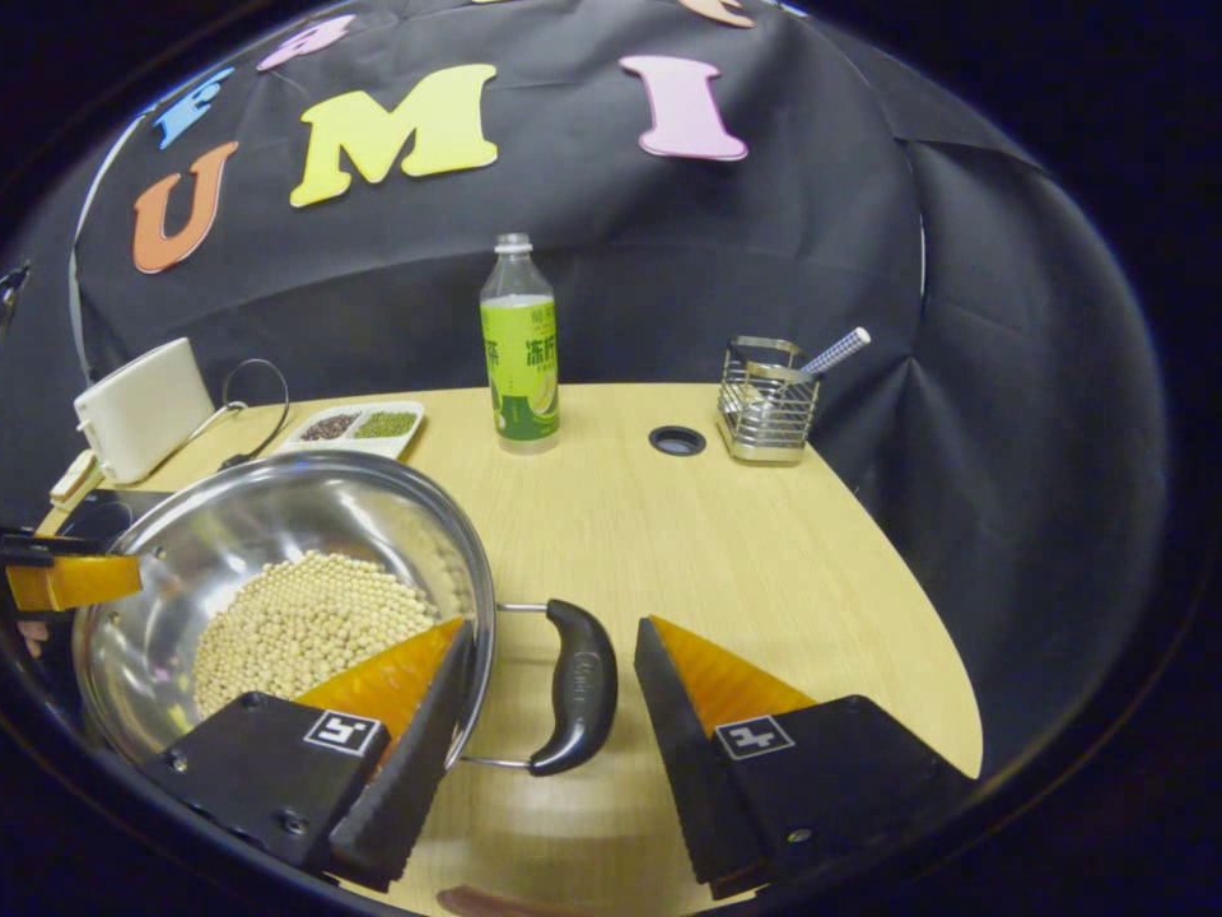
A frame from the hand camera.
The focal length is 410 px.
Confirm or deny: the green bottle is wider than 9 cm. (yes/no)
No.
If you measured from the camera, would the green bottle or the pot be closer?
In the comparison between the green bottle and the pot, the closer to the camera is the pot.
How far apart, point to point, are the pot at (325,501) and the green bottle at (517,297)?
Going straight from the pot at (325,501) to the green bottle at (517,297) covers 22.1 cm.
